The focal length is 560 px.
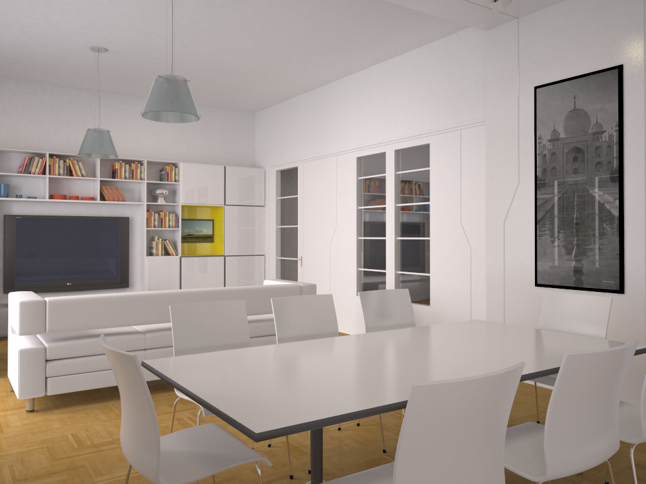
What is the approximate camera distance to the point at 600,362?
1972 millimetres

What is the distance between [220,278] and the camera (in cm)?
907

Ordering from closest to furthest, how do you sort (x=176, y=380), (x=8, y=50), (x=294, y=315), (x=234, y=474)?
1. (x=176, y=380)
2. (x=234, y=474)
3. (x=294, y=315)
4. (x=8, y=50)

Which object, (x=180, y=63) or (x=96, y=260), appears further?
(x=96, y=260)

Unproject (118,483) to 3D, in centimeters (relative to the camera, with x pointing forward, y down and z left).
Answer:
(300, 136, 109)

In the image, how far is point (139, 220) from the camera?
340 inches

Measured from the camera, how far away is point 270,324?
527 centimetres

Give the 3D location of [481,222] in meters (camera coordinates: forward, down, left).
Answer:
(5.69, -0.08, -1.61)

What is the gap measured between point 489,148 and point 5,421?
4647 millimetres

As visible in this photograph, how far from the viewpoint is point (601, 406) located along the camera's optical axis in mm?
2089

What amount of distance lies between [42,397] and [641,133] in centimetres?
516

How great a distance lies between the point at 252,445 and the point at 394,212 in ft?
12.9

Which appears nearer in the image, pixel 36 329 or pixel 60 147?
pixel 36 329

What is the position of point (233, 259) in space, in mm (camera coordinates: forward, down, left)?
(9199, 488, 1468)

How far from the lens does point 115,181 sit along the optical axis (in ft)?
27.3

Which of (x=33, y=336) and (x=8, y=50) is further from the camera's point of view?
(x=8, y=50)

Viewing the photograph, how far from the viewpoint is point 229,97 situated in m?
8.80

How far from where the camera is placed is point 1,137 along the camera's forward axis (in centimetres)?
770

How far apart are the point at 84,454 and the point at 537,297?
377 centimetres

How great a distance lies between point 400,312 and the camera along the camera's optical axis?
413cm

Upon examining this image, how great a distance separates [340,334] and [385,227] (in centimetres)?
164

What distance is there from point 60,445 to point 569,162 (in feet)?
14.3

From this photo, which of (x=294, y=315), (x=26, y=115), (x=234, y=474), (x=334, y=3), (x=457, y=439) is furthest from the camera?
(x=26, y=115)
